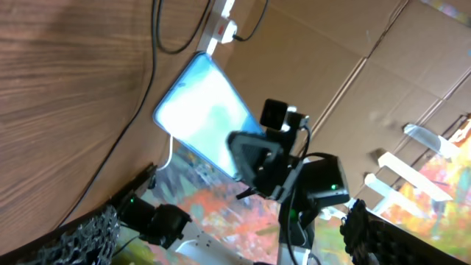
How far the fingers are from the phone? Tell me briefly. 0.142 metres.
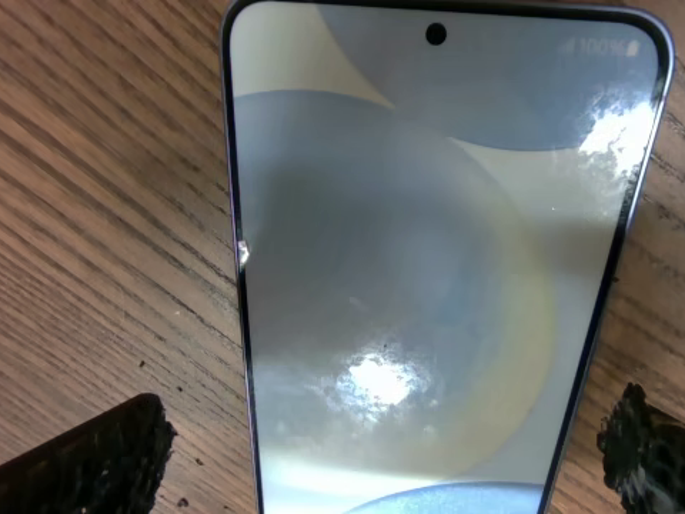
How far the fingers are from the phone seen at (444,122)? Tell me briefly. 0.060 metres.
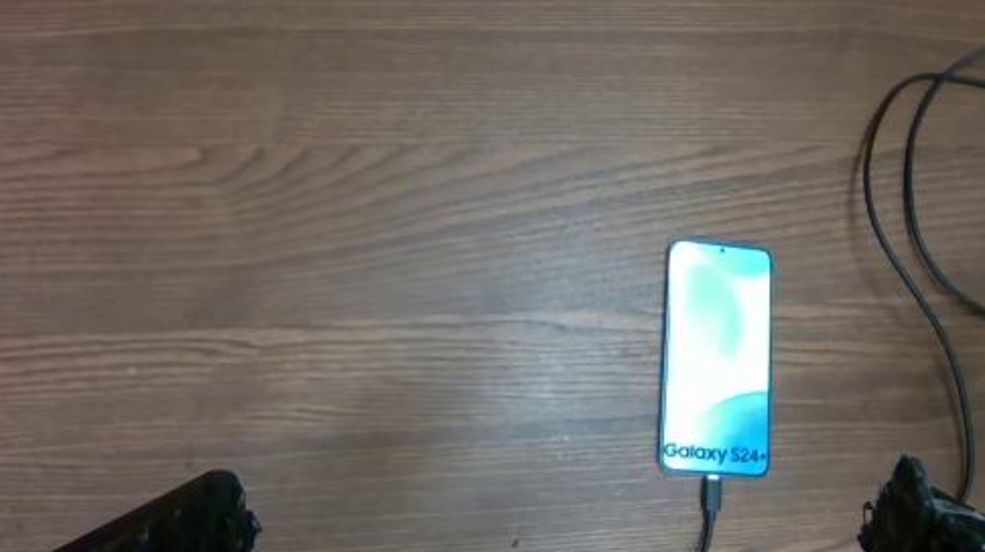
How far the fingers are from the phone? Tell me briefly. 0.369 metres.
